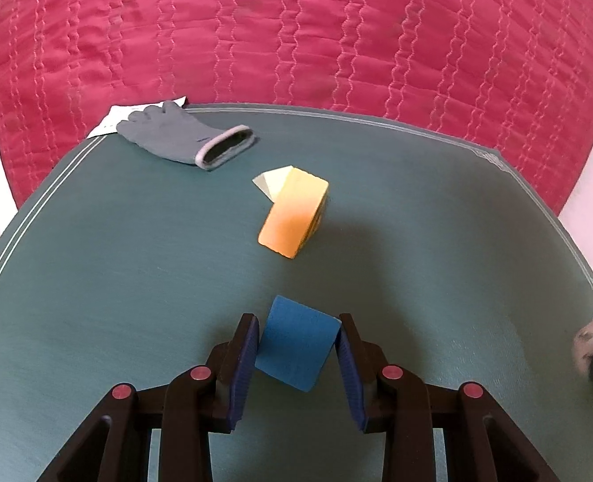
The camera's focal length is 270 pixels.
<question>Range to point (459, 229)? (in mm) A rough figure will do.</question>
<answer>239</answer>
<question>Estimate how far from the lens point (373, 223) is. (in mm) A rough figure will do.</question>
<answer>227</answer>
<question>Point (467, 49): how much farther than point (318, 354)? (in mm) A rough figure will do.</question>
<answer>231</answer>
